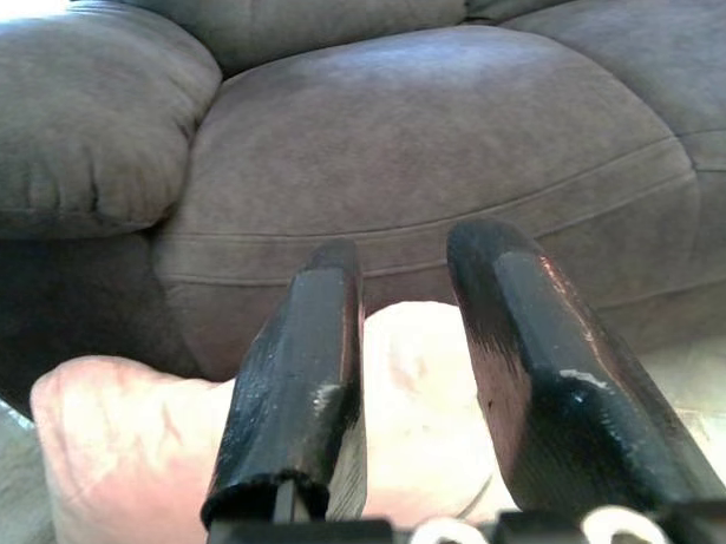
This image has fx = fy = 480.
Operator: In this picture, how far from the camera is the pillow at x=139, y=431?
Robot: approx. 383 mm
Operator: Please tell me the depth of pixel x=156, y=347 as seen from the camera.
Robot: approx. 445 mm
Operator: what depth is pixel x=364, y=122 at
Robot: approx. 452 mm
